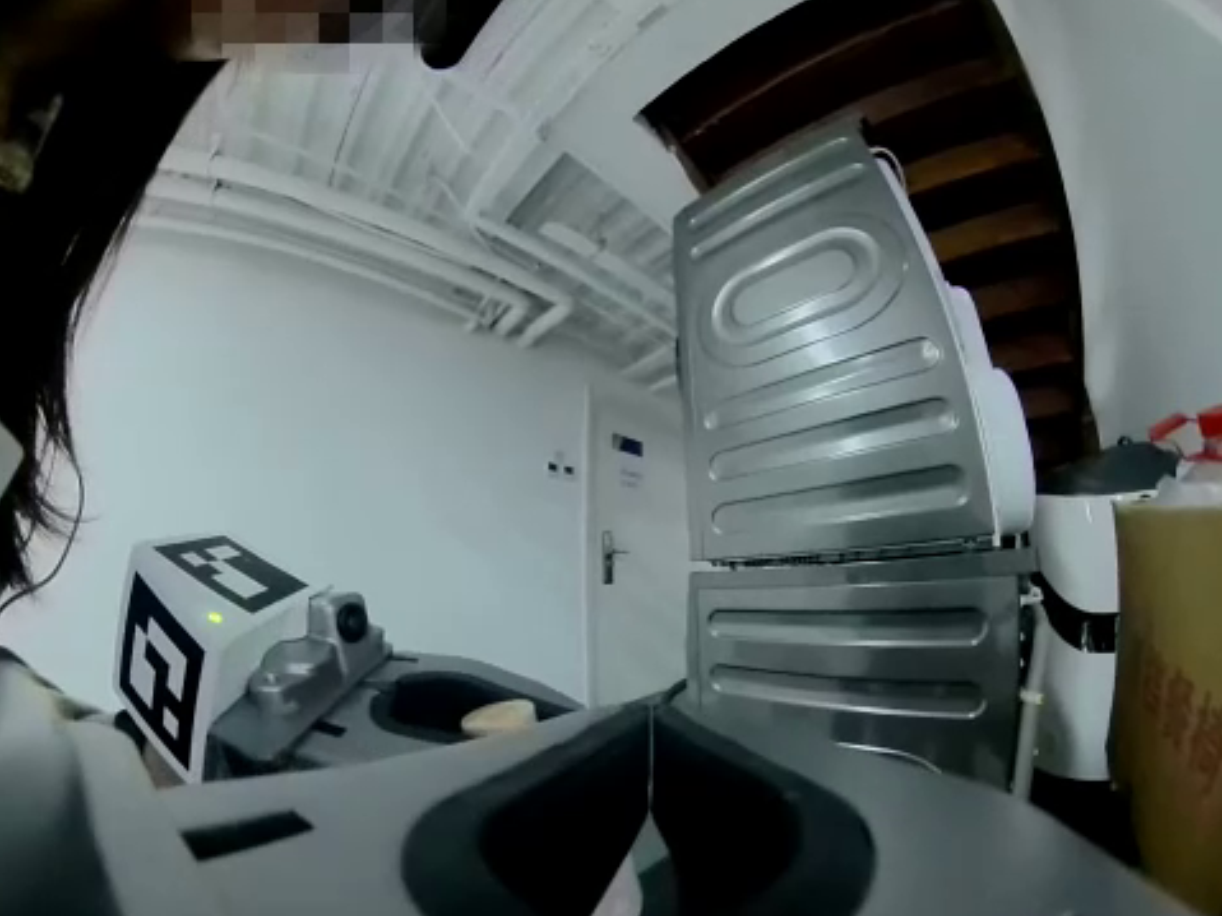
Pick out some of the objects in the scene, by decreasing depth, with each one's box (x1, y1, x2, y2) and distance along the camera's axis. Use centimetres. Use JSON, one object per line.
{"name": "white door", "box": [584, 390, 689, 707], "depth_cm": 254.2}
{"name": "silver metal appliance", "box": [676, 125, 1033, 788], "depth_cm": 49.5}

